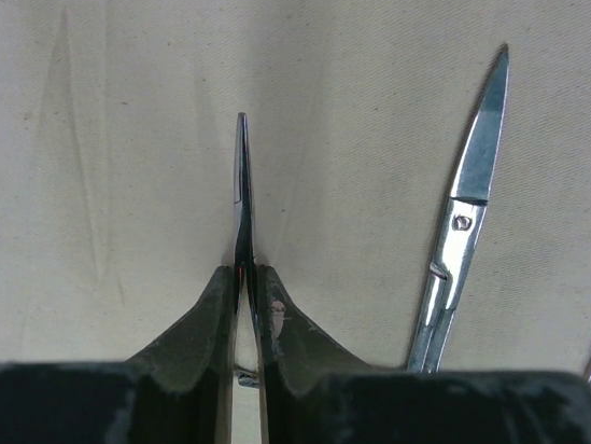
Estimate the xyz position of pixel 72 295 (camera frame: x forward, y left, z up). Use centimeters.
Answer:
(16.3, 8.1, -2.7)

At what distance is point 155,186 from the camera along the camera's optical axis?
141 mm

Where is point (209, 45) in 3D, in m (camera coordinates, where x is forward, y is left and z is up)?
(0.121, 0.023, 0.047)

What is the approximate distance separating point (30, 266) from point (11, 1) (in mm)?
88

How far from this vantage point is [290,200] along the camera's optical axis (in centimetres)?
14.0

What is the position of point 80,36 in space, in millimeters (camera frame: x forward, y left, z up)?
(122, 59, 51)

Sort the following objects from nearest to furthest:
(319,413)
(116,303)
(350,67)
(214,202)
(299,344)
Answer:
(319,413) → (299,344) → (350,67) → (214,202) → (116,303)

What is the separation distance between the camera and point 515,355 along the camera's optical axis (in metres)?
0.16

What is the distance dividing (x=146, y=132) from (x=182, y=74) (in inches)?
0.81

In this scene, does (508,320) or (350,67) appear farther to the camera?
(508,320)

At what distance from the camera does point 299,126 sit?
130 millimetres

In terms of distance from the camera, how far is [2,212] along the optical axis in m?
0.15

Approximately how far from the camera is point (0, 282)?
16.3 centimetres

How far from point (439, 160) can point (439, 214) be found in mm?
17

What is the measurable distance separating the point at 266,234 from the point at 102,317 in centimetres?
7.3

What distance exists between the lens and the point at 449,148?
0.13 m

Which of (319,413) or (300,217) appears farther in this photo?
(300,217)

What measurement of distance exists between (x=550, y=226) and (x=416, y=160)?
0.142ft

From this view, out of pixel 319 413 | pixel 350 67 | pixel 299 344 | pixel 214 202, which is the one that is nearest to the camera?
pixel 319 413

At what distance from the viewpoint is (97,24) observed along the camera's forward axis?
0.394 feet

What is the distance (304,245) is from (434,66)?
0.205 ft

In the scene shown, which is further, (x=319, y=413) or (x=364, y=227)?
(x=364, y=227)

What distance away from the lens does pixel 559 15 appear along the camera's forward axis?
0.11m
